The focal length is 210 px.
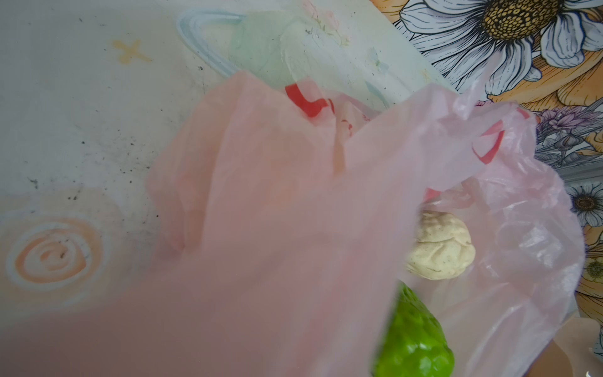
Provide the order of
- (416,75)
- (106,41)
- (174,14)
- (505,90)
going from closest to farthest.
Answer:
1. (106,41)
2. (174,14)
3. (416,75)
4. (505,90)

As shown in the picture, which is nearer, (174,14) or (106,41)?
(106,41)

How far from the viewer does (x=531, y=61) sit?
406 mm

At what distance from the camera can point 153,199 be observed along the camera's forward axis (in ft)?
0.453

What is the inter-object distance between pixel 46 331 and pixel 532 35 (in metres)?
0.676

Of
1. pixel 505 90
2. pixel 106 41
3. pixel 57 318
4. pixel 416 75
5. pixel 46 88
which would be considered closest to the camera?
pixel 57 318

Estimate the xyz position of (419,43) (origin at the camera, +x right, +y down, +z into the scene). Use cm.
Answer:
(24.9, -25.7, 42.0)

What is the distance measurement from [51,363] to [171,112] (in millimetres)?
144

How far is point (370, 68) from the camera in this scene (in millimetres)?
315

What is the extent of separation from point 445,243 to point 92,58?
0.966 feet

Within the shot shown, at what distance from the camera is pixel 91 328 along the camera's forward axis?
0.359 ft

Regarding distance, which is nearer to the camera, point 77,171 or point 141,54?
point 77,171

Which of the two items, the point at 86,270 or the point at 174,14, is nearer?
the point at 86,270

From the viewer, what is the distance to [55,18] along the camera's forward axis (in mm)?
137

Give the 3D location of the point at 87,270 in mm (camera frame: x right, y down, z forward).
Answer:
(-112, 45, 115)

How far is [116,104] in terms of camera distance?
0.466ft

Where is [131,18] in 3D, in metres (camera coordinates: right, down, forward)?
(-0.124, -0.116, 0.162)

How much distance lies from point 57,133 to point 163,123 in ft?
0.178

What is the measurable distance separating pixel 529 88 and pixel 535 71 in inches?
1.68

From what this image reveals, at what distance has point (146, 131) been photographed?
0.147m

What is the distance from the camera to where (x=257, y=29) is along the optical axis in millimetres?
223

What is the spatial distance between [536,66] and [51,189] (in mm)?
707

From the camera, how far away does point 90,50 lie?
0.468 ft
